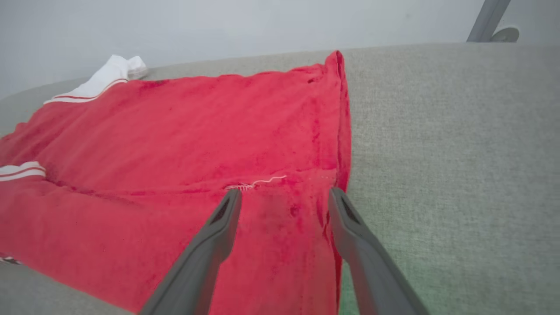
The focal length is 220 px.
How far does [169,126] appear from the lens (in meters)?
0.218

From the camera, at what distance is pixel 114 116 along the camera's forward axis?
0.248 metres

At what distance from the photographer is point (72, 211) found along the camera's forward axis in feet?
0.562

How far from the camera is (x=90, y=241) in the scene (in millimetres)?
159

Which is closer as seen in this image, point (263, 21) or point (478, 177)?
point (478, 177)

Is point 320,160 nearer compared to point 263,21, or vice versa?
point 320,160

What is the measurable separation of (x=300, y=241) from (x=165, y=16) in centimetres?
47.9

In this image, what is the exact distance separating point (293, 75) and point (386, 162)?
13.3 cm

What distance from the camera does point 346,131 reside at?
0.178 m

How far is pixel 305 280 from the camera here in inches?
4.80

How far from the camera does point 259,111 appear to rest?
0.208 metres

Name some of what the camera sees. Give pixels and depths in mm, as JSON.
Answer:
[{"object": "metal pole", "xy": [485, 17], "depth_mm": 325}, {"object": "garment", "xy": [197, 131], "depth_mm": 207}]

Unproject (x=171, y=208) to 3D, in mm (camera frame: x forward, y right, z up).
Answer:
(161, -81, -39)

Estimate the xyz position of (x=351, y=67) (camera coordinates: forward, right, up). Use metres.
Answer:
(0.228, 0.076, 0.096)

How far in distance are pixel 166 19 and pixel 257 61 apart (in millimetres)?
270

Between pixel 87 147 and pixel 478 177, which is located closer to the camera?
pixel 478 177

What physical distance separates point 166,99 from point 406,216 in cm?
26.8

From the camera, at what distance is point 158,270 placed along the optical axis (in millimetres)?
139
